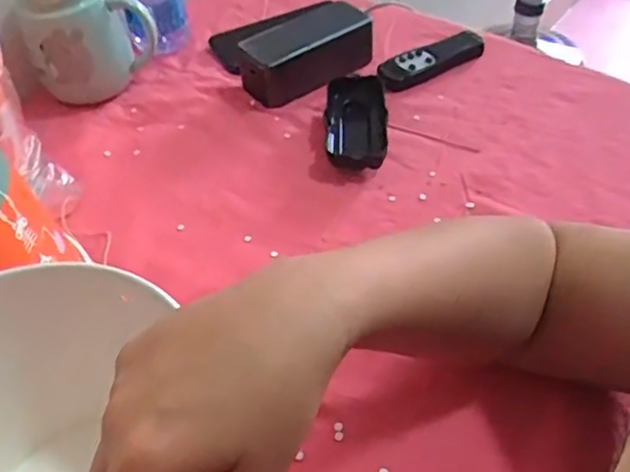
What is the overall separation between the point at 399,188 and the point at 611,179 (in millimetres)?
174

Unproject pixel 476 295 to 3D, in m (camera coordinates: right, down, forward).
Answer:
(0.079, 0.029, 0.309)

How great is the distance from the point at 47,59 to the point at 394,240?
1.409 ft

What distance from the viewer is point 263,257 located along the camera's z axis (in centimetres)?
47.3

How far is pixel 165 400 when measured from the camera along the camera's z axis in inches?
8.45

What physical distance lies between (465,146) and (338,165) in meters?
0.119

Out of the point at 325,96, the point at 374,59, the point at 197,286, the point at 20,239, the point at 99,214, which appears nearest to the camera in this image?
the point at 20,239

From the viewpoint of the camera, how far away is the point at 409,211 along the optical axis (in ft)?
1.634

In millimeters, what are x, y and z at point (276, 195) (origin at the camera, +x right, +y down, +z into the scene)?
(-32, -33, 511)

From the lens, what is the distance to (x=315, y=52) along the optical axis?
0.594 metres

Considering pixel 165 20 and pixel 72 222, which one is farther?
pixel 165 20

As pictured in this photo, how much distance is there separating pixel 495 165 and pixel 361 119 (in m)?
0.125

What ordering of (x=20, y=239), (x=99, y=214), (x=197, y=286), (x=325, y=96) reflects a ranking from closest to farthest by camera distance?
(x=20, y=239), (x=197, y=286), (x=99, y=214), (x=325, y=96)

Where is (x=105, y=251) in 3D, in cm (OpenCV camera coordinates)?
(-16.2, 1.2, 48.5)

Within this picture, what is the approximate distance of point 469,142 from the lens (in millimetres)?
557

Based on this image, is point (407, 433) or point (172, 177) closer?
point (407, 433)

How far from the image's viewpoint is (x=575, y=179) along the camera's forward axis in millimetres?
518

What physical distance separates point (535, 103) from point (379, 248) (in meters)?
0.369

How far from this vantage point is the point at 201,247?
48.7cm

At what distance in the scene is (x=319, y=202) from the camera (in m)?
0.506

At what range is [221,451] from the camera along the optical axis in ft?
0.696

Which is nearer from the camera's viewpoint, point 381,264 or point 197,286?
point 381,264

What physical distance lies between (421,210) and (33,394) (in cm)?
30.3
